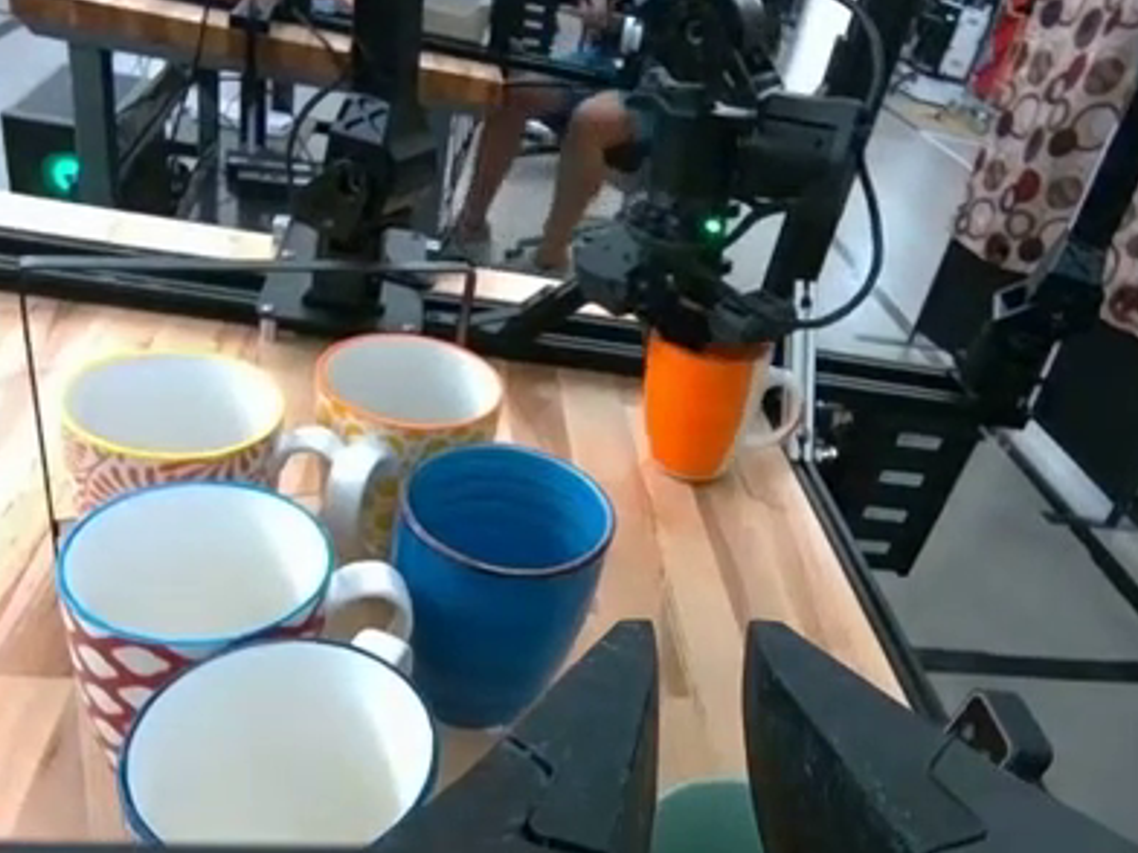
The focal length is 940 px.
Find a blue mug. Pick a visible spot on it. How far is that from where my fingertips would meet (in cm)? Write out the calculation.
Where the fingertips would meet: pixel (711, 665), depth ~ 11.0 cm
Blue mug: pixel (506, 512), depth ~ 41.8 cm
Ahead = object depth - fingertip depth = 41.8 - 11.0 = 30.8 cm
Right of the fingertips ~ -6.2 cm
Down from the fingertips ~ -1.4 cm
Distance = sqrt(ahead**2 + right**2 + down**2) = sqrt(30.8**2 + (-6.2)**2 + (-1.4)**2) = 31.4 cm
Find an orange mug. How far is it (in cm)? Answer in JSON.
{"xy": [706, 387], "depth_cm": 66.0}
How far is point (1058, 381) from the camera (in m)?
2.949
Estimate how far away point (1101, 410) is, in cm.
279.3
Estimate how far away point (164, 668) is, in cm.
28.8
